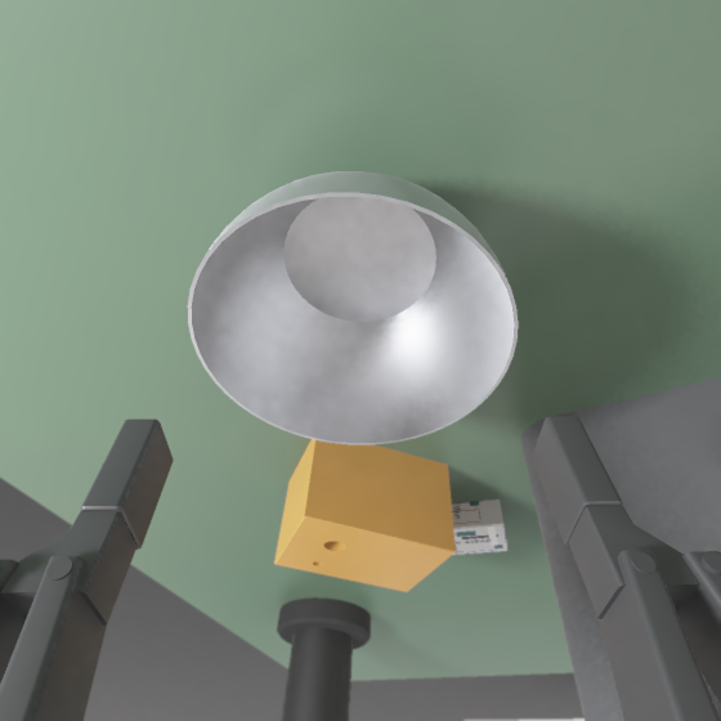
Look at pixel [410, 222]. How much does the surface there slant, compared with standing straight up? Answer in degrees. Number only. 90
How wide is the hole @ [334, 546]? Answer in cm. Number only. 1
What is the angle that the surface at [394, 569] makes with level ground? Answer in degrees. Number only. 0
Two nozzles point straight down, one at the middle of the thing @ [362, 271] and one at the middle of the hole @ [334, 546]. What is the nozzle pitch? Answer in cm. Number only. 14
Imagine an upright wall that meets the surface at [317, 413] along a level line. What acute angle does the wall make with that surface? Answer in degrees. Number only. 9
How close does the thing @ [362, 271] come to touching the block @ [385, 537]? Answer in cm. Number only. 6
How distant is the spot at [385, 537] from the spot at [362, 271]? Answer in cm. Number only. 14
